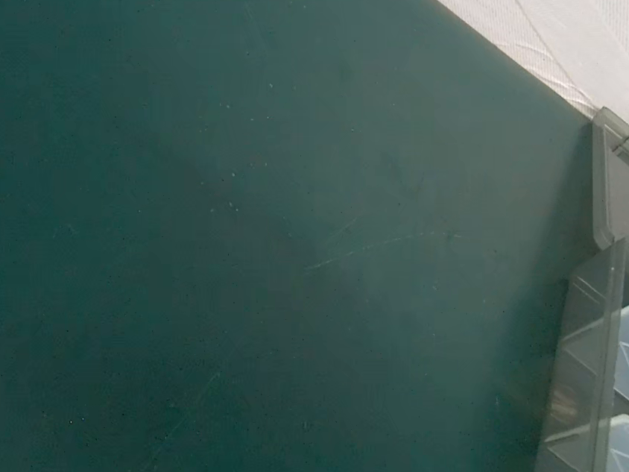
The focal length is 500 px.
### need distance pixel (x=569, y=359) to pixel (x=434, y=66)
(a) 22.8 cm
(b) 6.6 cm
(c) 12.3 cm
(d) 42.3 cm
a

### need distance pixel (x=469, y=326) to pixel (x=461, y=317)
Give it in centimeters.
0.6 cm

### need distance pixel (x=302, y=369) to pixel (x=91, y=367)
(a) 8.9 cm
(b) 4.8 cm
a

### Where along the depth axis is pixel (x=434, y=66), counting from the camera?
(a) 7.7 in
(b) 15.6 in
b

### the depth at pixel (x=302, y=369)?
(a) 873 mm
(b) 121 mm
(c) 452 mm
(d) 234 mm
d

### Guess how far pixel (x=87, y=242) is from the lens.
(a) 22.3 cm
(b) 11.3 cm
a

